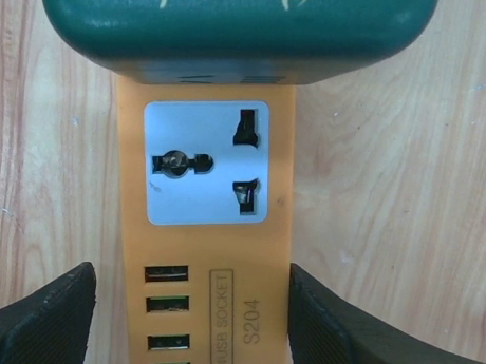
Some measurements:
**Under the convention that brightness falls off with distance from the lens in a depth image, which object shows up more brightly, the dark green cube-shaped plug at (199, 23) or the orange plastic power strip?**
the dark green cube-shaped plug

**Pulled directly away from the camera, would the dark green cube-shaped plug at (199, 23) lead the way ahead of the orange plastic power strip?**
no

